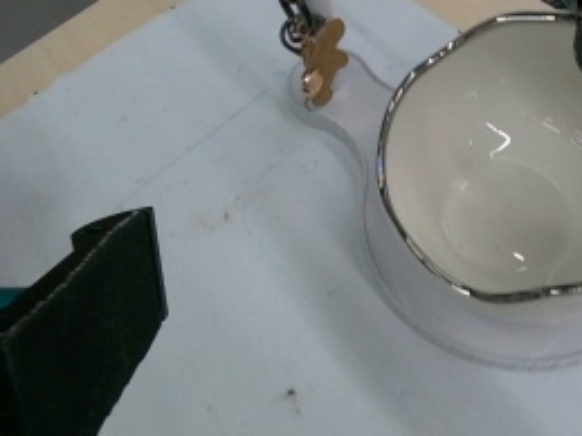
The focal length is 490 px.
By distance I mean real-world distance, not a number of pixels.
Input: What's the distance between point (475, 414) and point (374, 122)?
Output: Around 17.5 centimetres.
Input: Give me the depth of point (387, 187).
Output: Around 22.0 centimetres.
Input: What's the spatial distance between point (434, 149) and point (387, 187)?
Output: Around 4.8 centimetres.
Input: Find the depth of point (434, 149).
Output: Around 24.9 centimetres.
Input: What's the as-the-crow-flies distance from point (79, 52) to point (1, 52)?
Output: Around 122.4 centimetres.
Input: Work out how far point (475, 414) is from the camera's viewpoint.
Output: Around 23.4 centimetres.
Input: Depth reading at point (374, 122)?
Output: Around 30.1 centimetres.
